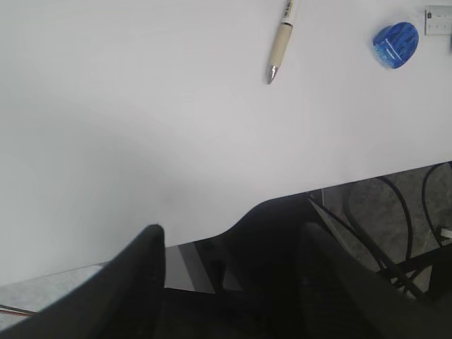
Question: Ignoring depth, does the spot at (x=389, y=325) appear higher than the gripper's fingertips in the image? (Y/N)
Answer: N.

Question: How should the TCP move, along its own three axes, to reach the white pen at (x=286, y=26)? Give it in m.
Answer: Move 0.050 m right, 0.071 m up and 0.235 m forward.

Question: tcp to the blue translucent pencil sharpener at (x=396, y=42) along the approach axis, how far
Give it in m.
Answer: 0.255 m forward.

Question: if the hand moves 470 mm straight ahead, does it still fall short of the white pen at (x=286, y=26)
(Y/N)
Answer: N

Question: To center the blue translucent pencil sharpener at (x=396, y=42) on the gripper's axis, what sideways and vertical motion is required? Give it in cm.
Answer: Go 16.0 cm right and 5.5 cm up.

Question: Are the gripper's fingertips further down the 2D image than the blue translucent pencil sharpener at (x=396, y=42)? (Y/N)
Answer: Y.

